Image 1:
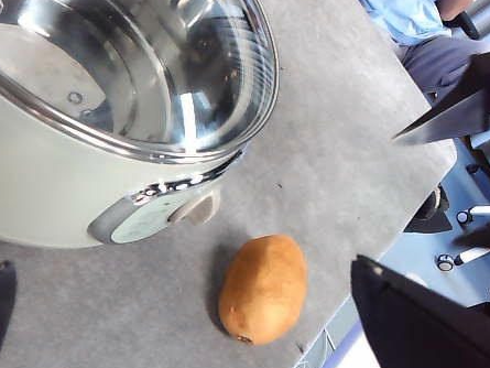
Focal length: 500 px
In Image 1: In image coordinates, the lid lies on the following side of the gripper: left.
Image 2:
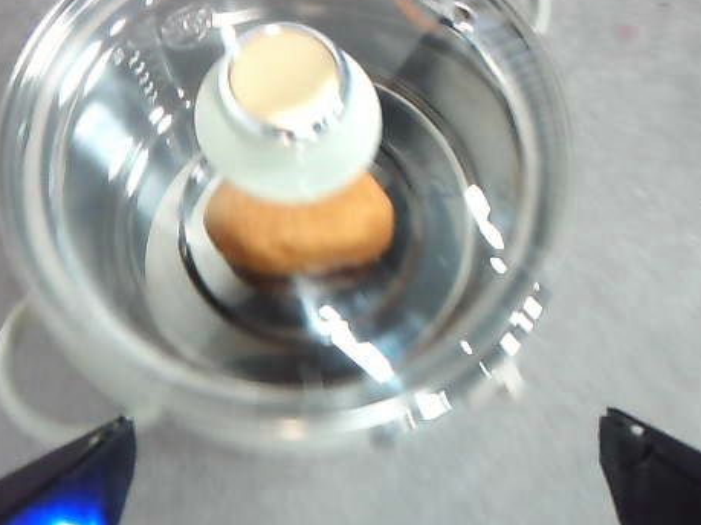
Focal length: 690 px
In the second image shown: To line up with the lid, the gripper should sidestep right.
